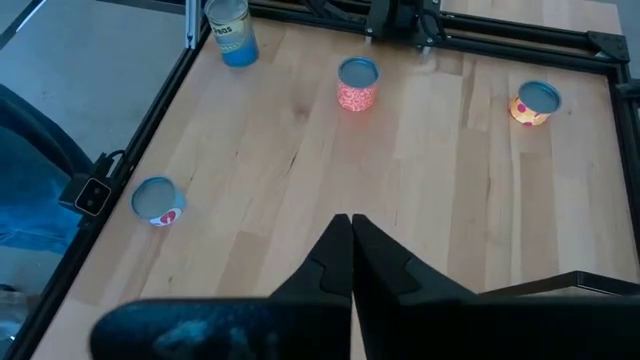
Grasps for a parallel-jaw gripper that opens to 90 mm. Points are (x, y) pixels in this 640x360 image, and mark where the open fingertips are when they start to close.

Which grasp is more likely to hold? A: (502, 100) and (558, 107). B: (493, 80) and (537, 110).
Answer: A

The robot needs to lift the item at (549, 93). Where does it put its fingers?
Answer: [[507, 92], [554, 122]]

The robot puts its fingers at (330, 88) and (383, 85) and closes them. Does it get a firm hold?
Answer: Yes

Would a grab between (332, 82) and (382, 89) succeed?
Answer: Yes

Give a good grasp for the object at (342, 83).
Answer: [[331, 83], [383, 89]]

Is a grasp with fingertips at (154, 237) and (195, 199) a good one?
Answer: No

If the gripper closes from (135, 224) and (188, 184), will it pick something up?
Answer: Yes

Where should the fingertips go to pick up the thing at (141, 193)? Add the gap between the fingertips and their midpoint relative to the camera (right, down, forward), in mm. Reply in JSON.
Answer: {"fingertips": [[139, 226], [183, 182]], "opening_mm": 83, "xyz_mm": [-222, 37, 459]}

